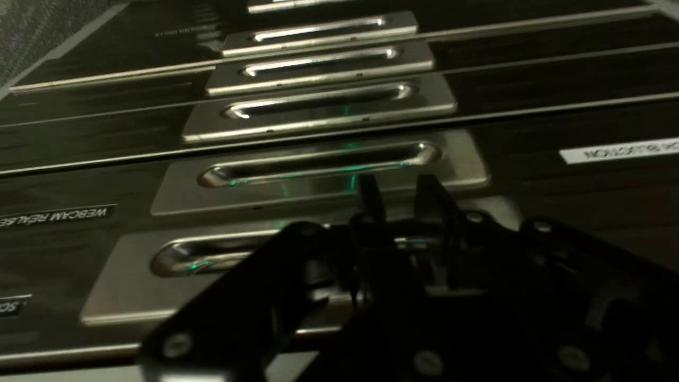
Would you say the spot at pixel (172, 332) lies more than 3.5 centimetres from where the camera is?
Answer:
yep
